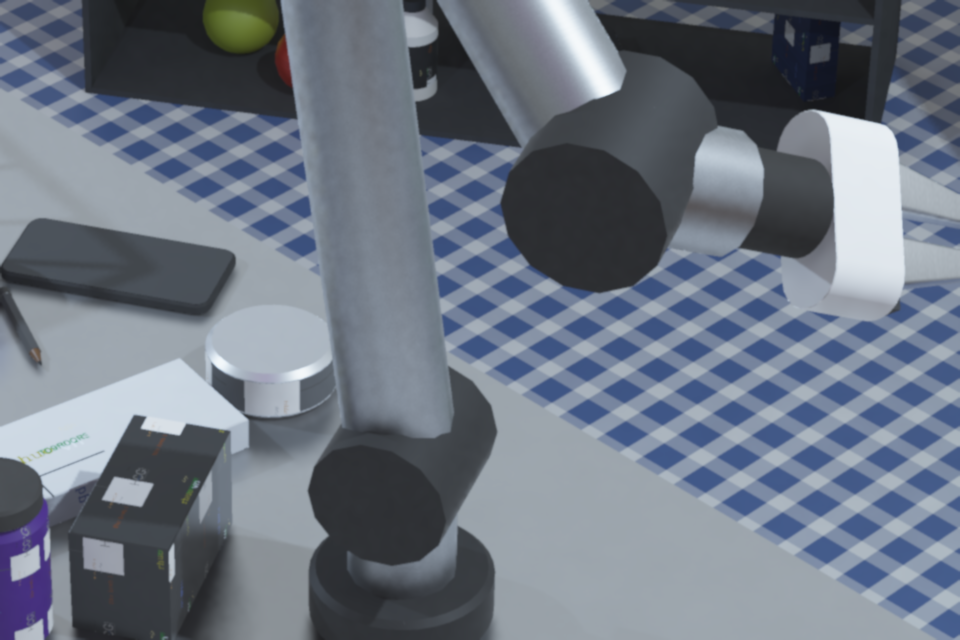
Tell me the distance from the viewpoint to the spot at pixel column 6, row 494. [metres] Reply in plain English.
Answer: Approximately 2.35 m.
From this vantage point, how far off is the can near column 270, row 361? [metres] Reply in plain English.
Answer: Roughly 2.59 m.
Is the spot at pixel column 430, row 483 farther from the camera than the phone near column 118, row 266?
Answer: No.
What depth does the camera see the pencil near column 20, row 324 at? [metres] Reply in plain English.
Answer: About 2.66 m from the camera.
